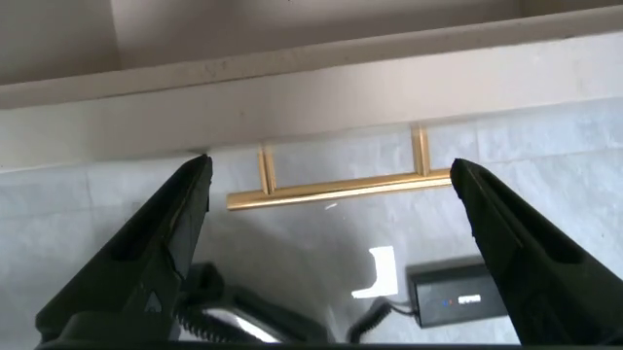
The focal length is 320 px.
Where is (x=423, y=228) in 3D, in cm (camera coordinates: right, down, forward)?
(26.9, 12.5, 74.3)

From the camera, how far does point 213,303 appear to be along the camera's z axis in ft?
1.30

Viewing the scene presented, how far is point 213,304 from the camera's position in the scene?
1.300ft

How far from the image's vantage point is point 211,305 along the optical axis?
395 millimetres

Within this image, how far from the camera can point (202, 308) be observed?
39.1 cm

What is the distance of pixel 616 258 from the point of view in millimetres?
695

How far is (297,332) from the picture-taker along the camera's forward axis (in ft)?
1.40

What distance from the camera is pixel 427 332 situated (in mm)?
632

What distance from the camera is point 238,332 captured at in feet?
1.29

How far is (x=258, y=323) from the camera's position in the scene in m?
0.40
